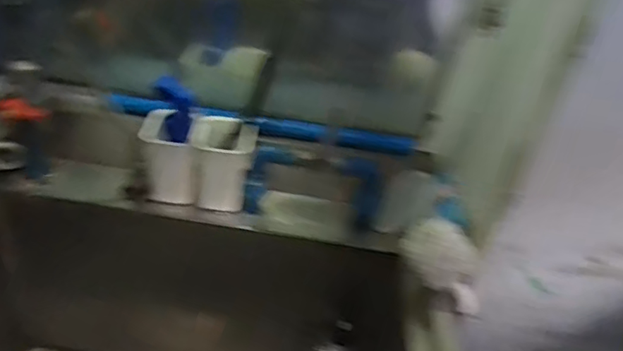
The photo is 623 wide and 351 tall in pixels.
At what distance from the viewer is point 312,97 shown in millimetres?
811

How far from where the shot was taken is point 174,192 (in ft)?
2.59

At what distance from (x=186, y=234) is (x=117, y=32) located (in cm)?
42.8

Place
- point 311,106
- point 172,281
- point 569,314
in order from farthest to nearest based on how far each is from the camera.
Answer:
point 172,281 → point 311,106 → point 569,314

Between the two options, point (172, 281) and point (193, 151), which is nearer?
point (193, 151)

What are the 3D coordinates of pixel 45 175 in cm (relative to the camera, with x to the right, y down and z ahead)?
(-39.9, -0.1, 79.0)

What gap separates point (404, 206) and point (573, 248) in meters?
0.21

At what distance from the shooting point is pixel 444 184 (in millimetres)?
786

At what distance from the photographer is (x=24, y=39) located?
787 mm

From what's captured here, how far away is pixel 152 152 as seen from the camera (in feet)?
2.53

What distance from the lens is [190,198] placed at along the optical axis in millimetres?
795

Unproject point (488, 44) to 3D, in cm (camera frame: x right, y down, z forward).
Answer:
(22.8, -17.0, 78.2)

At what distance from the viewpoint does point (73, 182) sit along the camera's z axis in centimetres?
76.7

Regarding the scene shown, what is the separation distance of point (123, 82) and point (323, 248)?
56.1 cm

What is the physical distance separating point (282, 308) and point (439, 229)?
2.191ft

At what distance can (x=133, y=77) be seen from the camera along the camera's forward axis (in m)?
1.11

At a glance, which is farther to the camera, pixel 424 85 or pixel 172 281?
pixel 172 281

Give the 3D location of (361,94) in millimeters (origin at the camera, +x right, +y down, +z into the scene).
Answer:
(74, -124, 887)

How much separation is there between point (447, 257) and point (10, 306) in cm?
71.4

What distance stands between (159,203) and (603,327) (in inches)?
23.85

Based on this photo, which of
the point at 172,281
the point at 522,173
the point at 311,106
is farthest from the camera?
the point at 172,281

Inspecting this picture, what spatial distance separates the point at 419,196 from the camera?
0.79 metres
